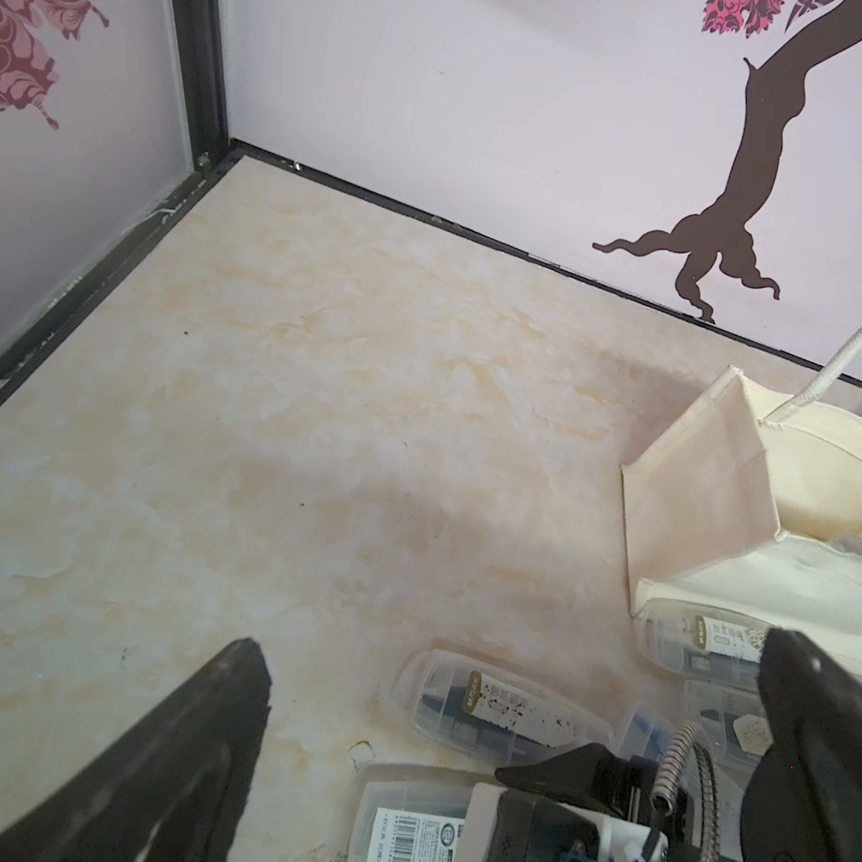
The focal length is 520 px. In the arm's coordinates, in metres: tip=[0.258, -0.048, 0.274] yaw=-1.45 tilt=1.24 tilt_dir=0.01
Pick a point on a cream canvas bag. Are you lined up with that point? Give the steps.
Cream canvas bag: pixel (748, 545)
Going straight down, the gripper lands at: (361, 819)
Error right in the image ≈ 0.194 m
Error up in the image ≈ 0.115 m
Image right, in the arm's axes = (cos(yaw), sin(yaw)) = (cos(-1.45), sin(-1.45)) = (0.121, -0.993)
Image up, in the arm's axes = (-sin(yaw), cos(yaw)) = (0.993, 0.121)
Move = error right · image right + error up · image up = 0.194 · (0.121, -0.993) + 0.115 · (0.993, 0.121) = (0.138, -0.179) m
New position = tip + move = (0.258, -0.048) + (0.138, -0.179) = (0.396, -0.227) m
Distance to move = √(0.138² + (-0.179)²) = 0.226 m
Lined up (within 0.02 m)? 0.226 ≥ 0.02, so no
